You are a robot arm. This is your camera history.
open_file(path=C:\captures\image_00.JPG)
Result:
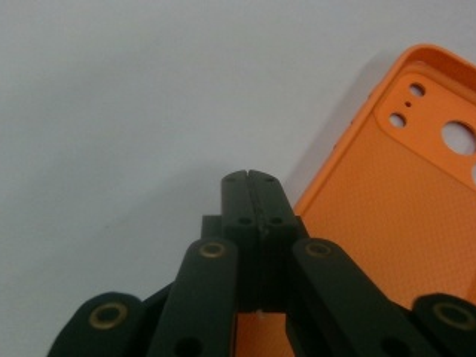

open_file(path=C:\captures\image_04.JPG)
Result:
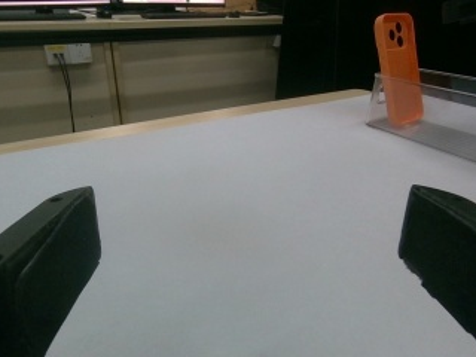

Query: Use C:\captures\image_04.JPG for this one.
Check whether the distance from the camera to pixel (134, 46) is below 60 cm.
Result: No
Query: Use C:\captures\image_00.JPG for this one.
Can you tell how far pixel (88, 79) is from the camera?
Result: 13.4 cm, roughly.
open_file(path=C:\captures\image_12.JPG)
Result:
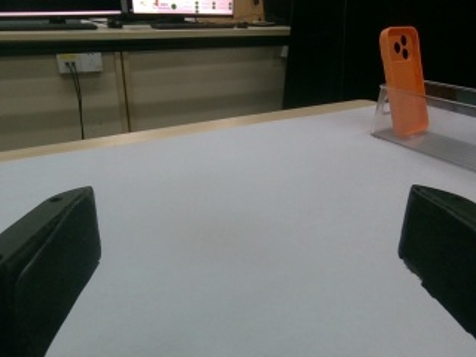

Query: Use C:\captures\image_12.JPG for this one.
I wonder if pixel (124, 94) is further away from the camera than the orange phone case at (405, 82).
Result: Yes
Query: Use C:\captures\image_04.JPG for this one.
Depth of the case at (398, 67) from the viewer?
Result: It's about 46.8 cm away.
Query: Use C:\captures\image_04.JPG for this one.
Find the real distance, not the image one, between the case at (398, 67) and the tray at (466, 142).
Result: The distance is about 14.2 cm.
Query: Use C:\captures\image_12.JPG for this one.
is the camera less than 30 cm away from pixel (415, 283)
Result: Yes
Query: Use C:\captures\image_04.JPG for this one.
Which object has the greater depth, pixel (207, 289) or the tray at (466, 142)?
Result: The tray at (466, 142), by depth.
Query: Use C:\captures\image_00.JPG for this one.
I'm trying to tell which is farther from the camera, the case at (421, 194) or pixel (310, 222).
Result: The case at (421, 194) sits farther back.
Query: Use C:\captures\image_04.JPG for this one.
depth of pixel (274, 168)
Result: Close to 35.2 cm.
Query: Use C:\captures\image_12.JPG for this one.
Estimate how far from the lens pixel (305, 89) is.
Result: I'd say 156.1 cm.
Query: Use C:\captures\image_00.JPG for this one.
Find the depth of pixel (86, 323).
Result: It's 5.2 cm away.
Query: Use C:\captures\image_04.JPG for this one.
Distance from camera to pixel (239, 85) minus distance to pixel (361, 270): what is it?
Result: 158.1 cm behind.
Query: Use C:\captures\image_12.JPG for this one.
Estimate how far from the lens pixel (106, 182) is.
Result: The camera is 33.1 cm from pixel (106, 182).
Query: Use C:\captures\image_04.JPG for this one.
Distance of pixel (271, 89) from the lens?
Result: It's 195.3 cm away.
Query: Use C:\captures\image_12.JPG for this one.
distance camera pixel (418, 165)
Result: Pixel (418, 165) sits about 40.5 cm away.
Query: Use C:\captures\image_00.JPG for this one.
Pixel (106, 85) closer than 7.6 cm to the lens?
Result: No
